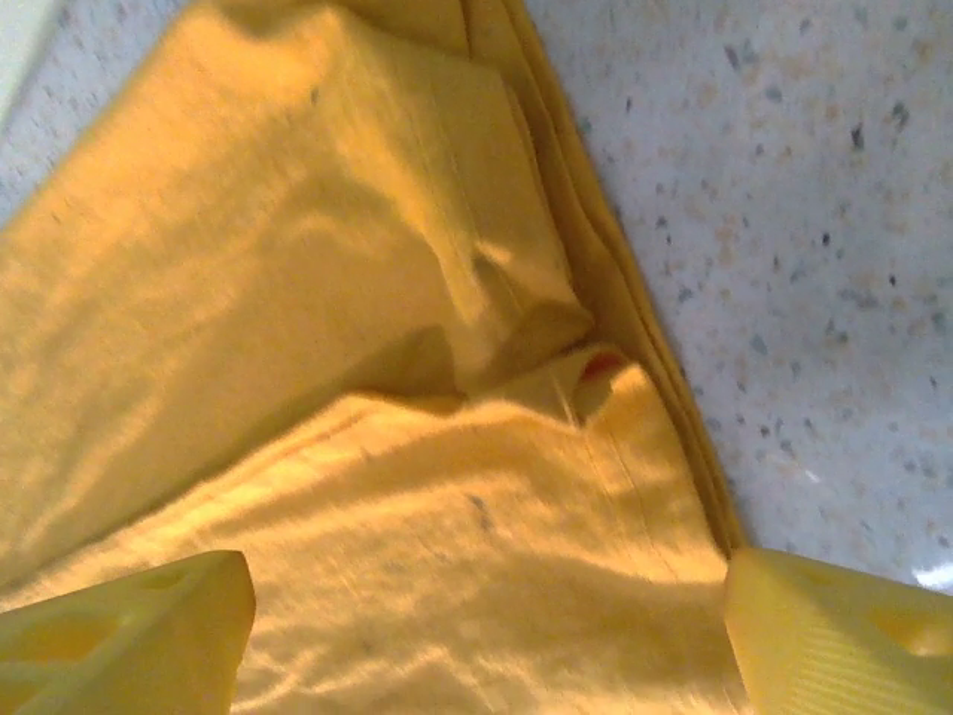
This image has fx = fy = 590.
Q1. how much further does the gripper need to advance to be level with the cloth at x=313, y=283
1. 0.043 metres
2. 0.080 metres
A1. 2

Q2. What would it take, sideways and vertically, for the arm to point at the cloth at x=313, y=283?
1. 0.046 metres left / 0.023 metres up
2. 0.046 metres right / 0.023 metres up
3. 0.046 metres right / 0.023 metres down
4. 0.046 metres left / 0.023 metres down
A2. 1

